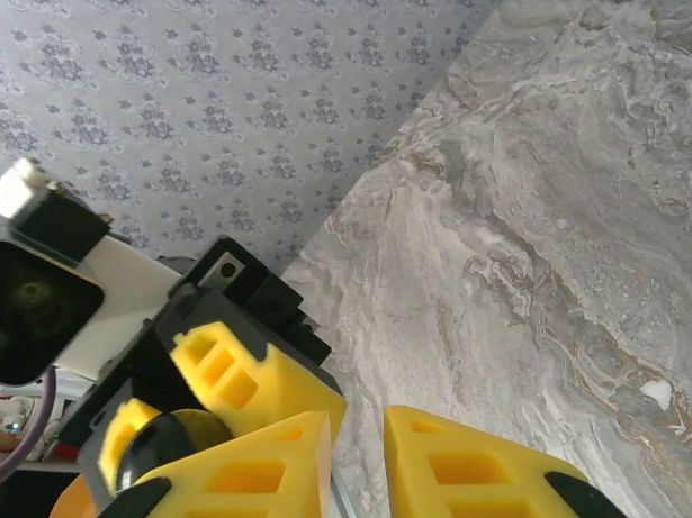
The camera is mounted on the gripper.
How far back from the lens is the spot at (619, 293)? 370 mm
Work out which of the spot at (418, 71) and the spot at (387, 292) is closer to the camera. the spot at (387, 292)
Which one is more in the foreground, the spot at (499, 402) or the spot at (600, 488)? the spot at (600, 488)
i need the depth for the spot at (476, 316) 462 mm
